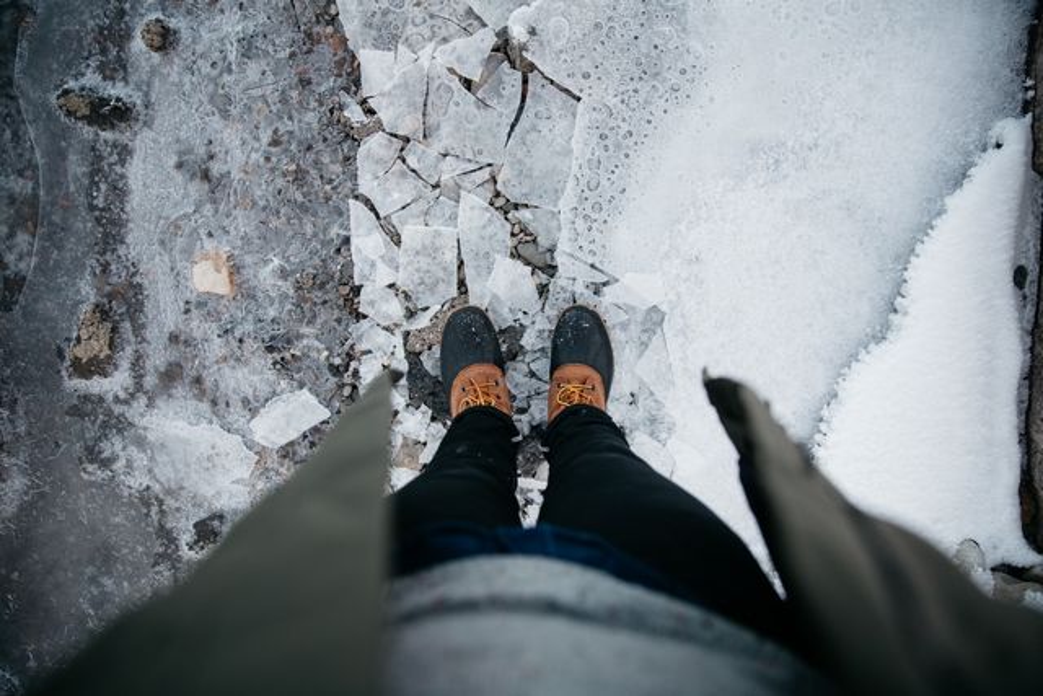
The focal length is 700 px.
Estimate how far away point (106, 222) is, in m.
1.347
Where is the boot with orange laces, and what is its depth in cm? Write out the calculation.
Position in the image: (579, 362)
Opposite edges: (574, 405), (584, 307)
Size in the image = √((584 − 574)² + (405 − 307)²) = 99 px
Physical size ≈ 18.1 cm
Depth = focal length × physical size ÷ size in the image = 700 × 18.1 ÷ 99 = 128.0 cm
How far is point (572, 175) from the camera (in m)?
1.310
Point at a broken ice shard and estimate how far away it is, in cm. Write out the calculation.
Position in the image: (540, 147)
Opposite edges: (530, 204), (551, 85)
Size in the image = √((551 − 530)² + (204 − 85)²) = 121 px
Physical size ≈ 22.7 cm
Depth = focal length × physical size ÷ size in the image = 700 × 22.7 ÷ 121 = 131.3 cm
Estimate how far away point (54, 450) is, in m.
1.386
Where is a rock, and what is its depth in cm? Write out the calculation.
Position in the image: (95, 108)
Opposite edges: (56, 98), (132, 118)
Size in the image = √((132 − 56)² + (118 − 98)²) = 79 px
Physical size ≈ 15.0 cm
Depth = focal length × physical size ÷ size in the image = 700 × 15.0 ÷ 79 = 132.9 cm
